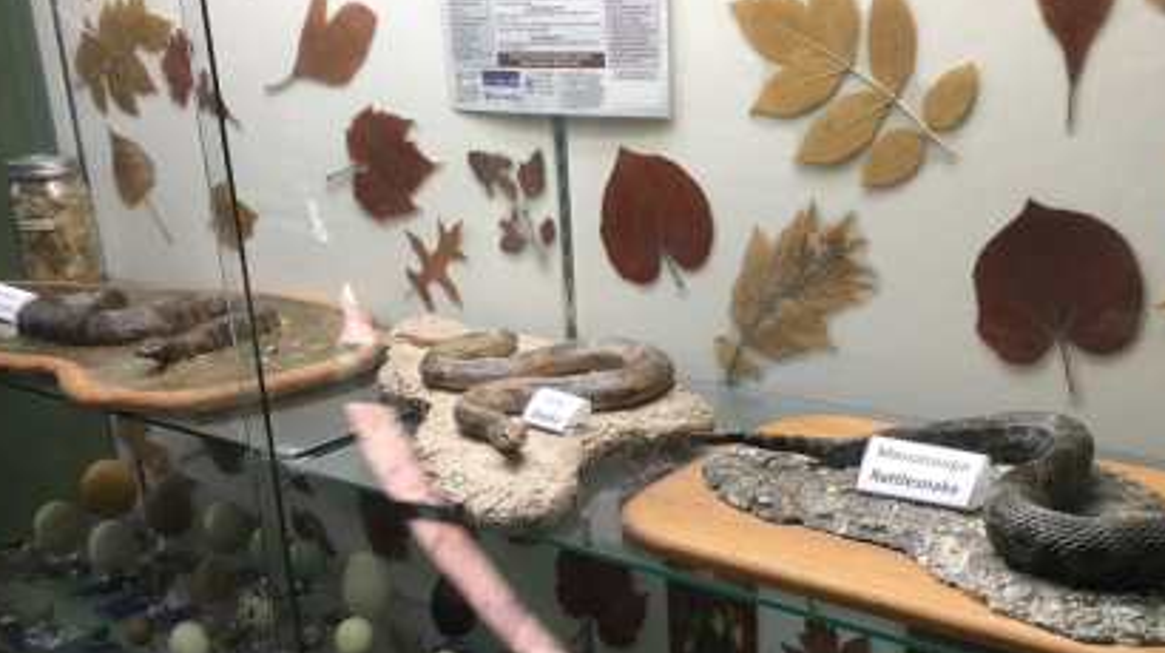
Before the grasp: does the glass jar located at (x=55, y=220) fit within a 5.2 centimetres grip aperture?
no
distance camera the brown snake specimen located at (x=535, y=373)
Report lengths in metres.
1.609 metres
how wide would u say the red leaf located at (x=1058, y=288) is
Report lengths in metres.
0.141 metres
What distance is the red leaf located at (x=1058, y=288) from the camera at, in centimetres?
141.9 centimetres
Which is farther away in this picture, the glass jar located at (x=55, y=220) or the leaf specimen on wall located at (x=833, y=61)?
the glass jar
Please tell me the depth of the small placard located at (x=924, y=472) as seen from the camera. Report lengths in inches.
51.2 inches
